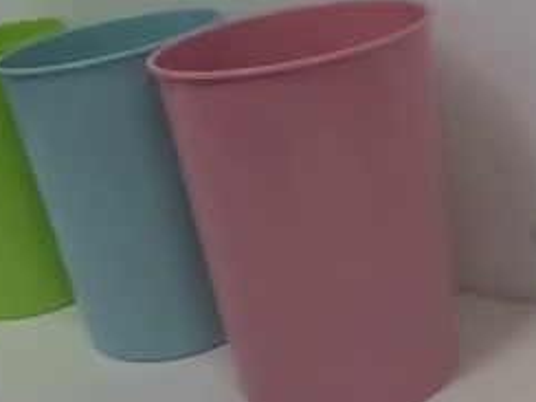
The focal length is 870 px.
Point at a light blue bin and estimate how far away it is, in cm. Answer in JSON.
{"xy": [97, 143], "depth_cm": 55.4}
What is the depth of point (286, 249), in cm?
47.5
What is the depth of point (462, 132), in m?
0.58
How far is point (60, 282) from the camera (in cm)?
72.8
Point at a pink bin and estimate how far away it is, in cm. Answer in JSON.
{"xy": [315, 183], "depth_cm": 45.4}
